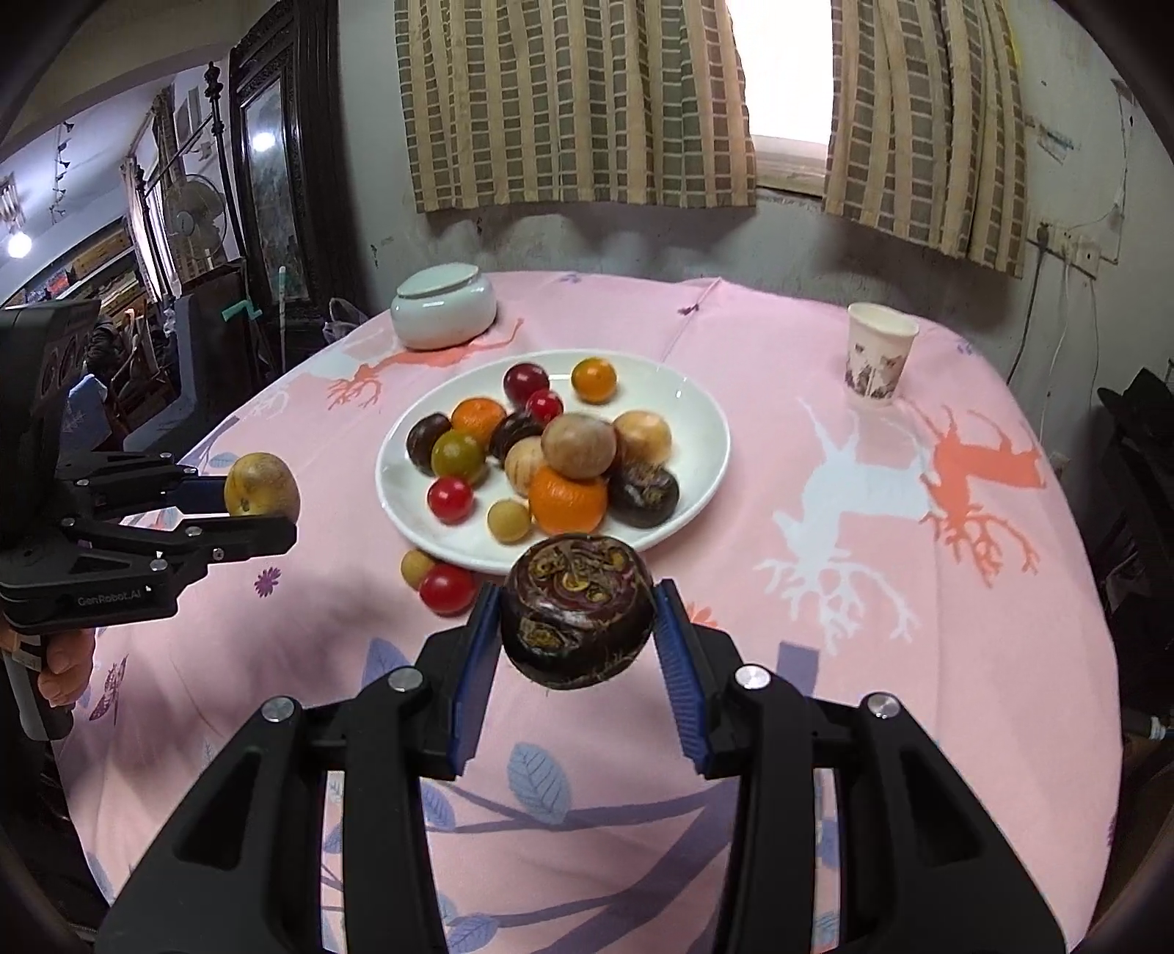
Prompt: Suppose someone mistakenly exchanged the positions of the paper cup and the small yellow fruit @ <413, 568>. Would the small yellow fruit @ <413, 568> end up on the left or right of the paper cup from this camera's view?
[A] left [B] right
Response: [B] right

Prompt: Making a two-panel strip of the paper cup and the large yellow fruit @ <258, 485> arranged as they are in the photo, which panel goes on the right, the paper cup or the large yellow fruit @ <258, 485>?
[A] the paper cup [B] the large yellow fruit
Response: [A] the paper cup

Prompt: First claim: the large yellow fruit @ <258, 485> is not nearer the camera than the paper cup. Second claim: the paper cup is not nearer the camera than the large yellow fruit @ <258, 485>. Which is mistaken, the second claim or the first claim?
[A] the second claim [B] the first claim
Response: [B] the first claim

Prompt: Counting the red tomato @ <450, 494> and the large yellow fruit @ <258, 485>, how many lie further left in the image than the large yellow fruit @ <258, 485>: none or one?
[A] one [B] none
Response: [B] none

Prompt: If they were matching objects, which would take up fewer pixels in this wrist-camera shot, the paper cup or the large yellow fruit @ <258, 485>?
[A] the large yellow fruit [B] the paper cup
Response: [B] the paper cup

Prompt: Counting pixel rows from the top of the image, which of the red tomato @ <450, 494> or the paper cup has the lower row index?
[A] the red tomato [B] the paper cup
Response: [B] the paper cup

